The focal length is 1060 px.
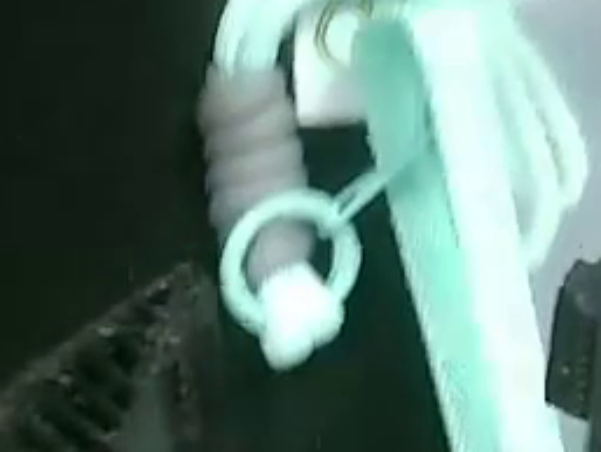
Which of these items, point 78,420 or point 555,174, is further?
point 555,174

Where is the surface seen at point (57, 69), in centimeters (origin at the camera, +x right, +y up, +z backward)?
(-4.3, 2.7, -18.5)

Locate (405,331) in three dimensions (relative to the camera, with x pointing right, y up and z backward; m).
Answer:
(0.019, -0.019, -0.196)

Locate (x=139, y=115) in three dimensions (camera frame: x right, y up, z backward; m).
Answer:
(-0.029, 0.020, -0.188)

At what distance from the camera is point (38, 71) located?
0.184 metres

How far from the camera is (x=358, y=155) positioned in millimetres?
196

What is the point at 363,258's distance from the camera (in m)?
0.196

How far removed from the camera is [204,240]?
0.620 feet

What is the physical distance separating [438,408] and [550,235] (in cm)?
3.8

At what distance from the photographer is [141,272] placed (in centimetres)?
18.6

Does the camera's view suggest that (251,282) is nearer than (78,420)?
No

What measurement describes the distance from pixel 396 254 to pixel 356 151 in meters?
0.020

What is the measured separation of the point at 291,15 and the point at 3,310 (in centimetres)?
7.1

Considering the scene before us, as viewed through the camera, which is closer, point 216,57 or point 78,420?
point 78,420

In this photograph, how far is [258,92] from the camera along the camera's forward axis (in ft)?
0.601

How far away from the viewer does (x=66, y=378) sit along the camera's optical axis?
0.112m

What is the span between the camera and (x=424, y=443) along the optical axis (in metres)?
0.195

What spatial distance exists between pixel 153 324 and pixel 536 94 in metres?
0.099

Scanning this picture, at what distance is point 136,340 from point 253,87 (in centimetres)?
7.4

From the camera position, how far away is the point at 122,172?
0.611 ft

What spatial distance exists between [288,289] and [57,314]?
40 millimetres
